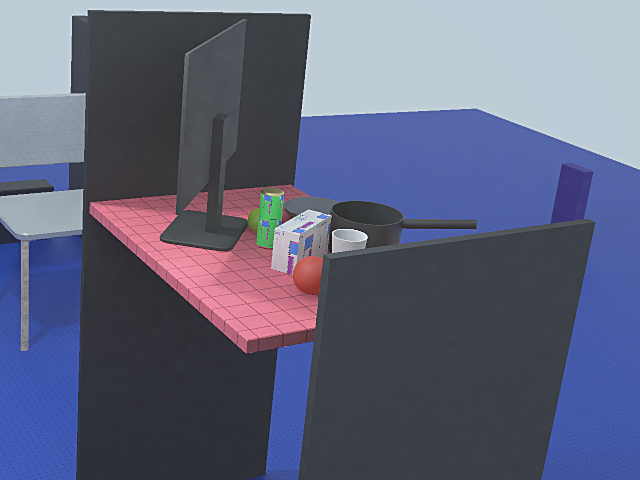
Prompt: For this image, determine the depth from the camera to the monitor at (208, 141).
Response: 2.26 metres

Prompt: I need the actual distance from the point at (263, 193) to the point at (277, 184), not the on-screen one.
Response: 0.50 metres

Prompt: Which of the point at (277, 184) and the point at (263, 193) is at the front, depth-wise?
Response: the point at (263, 193)

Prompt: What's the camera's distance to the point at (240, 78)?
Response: 2.51 metres

